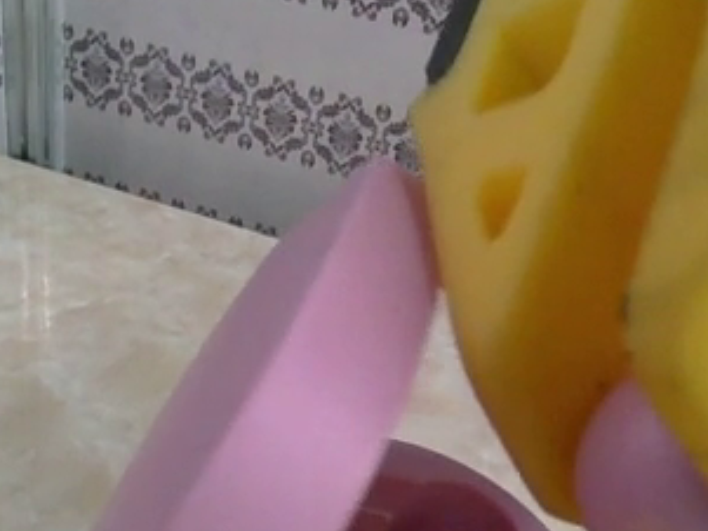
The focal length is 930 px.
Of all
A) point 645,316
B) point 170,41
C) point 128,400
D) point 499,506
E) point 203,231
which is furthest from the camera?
point 170,41

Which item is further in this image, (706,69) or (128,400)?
(128,400)

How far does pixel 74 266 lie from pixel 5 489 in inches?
9.66

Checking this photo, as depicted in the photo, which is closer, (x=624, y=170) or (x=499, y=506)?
(x=624, y=170)

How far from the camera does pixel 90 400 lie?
0.528 metres

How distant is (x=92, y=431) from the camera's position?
1.652 feet

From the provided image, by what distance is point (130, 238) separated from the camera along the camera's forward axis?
0.723 m

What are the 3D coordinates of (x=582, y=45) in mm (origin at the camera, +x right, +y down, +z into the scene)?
(15, -15, 64)

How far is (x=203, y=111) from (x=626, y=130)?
796 mm

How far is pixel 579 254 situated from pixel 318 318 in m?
0.017

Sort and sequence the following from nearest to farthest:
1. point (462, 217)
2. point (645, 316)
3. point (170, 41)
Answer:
point (645, 316) → point (462, 217) → point (170, 41)

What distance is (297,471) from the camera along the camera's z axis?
0.054m

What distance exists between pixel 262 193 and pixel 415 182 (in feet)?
2.527

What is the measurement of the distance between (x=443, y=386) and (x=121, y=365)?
0.671ft

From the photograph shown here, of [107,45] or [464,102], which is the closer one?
[464,102]

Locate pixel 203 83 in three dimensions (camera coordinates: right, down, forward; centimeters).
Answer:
(-12.9, -15.5, 82.4)

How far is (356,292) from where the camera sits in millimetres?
64

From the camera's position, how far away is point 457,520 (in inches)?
3.97

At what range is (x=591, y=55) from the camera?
2.44 inches

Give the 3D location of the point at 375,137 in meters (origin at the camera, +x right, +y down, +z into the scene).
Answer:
(0.018, -0.105, 0.786)

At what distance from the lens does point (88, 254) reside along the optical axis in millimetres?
688

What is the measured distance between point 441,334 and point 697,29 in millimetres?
601

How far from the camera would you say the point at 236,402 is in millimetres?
58
